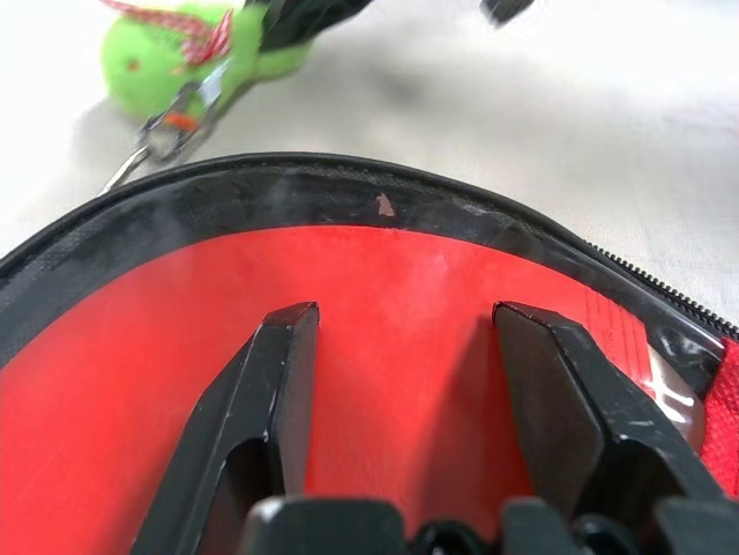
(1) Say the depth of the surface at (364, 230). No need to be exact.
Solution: 13 centimetres.
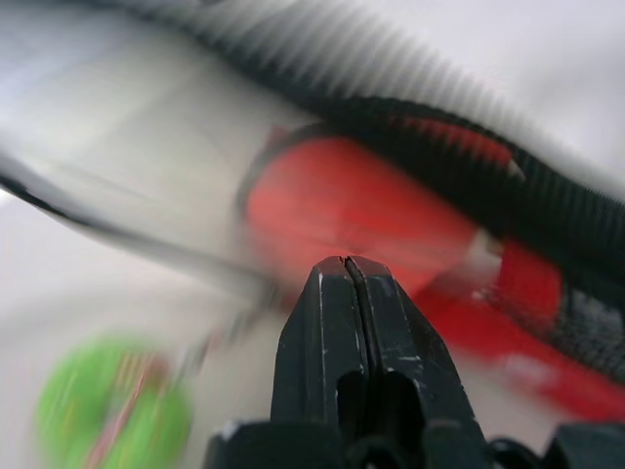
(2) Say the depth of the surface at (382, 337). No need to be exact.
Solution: 6 centimetres.
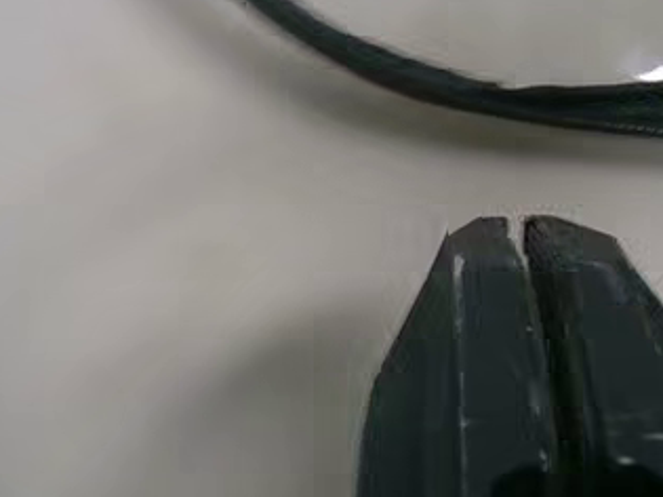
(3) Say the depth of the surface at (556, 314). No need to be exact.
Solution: 7 centimetres.
